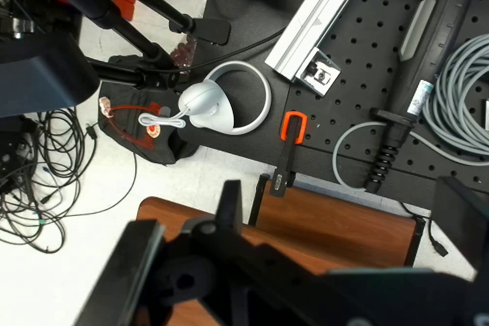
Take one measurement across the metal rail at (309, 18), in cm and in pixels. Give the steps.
Physical span: about 4.6 cm
Endpoints: (297, 10), (328, 30)
Span in the image = sqrt((328 - 297)^2 + (30 - 10)^2) = 37 px
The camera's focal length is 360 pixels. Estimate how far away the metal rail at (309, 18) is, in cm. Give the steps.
Depth = focal length * physical span / span in the image = 360 * 4.6 / 37 = 44.8 cm
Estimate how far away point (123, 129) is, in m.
1.216
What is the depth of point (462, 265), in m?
1.103
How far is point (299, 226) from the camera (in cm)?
115.1
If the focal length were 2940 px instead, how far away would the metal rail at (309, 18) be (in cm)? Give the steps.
Depth = focal length * physical span / span in the image = 2940 * 4.6 / 37 = 365.5 cm
